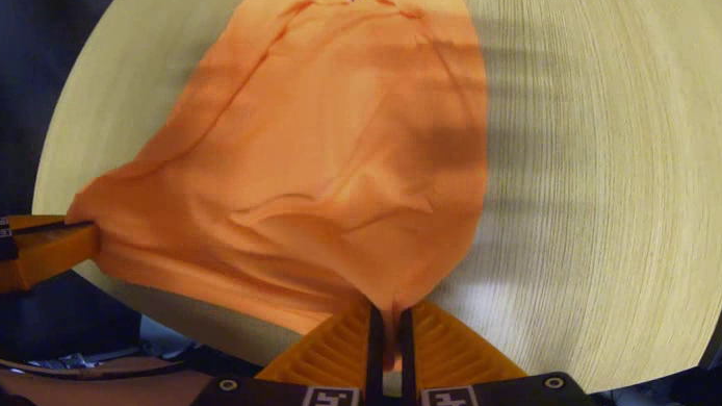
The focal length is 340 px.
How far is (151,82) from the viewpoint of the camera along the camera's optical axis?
29.7 centimetres

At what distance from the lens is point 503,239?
200mm

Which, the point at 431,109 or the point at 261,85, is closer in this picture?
the point at 431,109

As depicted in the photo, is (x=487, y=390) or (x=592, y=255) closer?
(x=487, y=390)

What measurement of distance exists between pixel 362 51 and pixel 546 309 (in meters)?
0.25

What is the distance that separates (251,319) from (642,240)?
29.3 cm

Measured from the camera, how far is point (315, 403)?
0.240ft

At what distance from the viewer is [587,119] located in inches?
7.60

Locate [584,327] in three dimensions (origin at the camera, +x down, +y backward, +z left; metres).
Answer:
(0.103, -0.176, -0.147)

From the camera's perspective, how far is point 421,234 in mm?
196

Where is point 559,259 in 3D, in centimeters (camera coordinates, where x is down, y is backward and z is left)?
(4.6, -18.9, -12.7)

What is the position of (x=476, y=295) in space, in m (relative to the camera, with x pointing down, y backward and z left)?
(0.069, -0.199, -0.073)

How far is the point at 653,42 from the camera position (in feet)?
0.59

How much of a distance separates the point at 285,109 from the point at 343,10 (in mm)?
118

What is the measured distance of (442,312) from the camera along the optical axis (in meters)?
0.14

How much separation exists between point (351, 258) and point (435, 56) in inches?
6.79

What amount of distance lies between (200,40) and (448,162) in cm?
29.5

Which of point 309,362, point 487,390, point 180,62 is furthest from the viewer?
point 180,62

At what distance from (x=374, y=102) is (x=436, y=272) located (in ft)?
0.44

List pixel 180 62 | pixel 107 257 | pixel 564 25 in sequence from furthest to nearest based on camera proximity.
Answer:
1. pixel 180 62
2. pixel 107 257
3. pixel 564 25

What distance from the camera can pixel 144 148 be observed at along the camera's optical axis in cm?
26.1

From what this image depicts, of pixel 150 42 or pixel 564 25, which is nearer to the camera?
pixel 564 25

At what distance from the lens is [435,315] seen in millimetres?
134
